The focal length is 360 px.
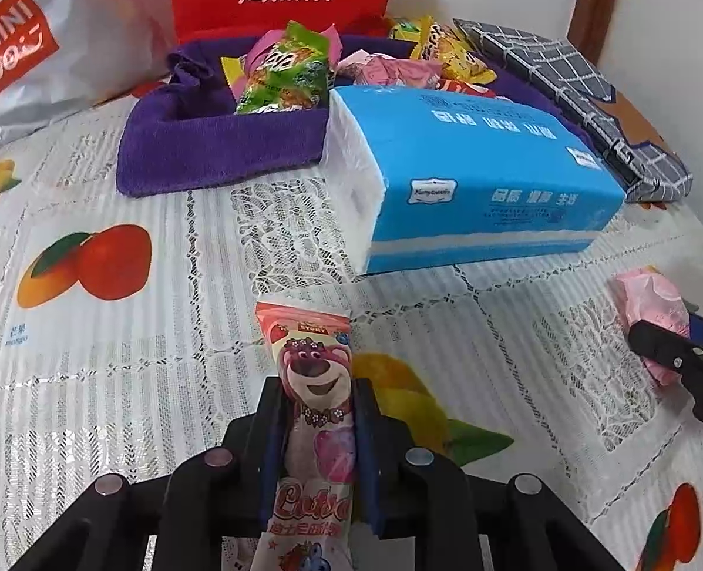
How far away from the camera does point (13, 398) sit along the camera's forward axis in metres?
0.097

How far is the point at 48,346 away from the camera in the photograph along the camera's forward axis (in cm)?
11.6

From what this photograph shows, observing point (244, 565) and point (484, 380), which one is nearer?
point (244, 565)

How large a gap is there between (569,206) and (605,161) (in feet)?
0.695

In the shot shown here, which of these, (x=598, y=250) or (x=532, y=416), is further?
(x=598, y=250)

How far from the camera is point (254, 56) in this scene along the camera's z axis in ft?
0.692

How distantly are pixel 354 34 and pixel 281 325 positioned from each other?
353mm

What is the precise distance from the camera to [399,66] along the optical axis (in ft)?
0.750

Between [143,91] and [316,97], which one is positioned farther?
[143,91]

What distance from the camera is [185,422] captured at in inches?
4.39

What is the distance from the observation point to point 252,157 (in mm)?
186

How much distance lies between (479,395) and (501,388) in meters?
0.011

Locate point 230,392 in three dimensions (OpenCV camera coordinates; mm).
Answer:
(-43, 39, 122)

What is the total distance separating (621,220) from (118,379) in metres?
0.359

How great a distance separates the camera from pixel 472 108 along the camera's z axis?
16.3 cm

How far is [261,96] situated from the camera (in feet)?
0.600

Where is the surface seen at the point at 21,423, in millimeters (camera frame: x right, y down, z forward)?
(-133, 56, 93)

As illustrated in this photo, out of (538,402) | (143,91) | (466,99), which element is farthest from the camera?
(143,91)

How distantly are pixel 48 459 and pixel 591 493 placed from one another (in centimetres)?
21.8

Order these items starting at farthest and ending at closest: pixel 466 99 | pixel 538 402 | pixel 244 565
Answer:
1. pixel 466 99
2. pixel 538 402
3. pixel 244 565

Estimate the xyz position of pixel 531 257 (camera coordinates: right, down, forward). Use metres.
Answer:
(0.104, -0.017, 0.190)

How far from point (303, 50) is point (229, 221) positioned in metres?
0.103

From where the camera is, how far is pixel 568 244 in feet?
0.613
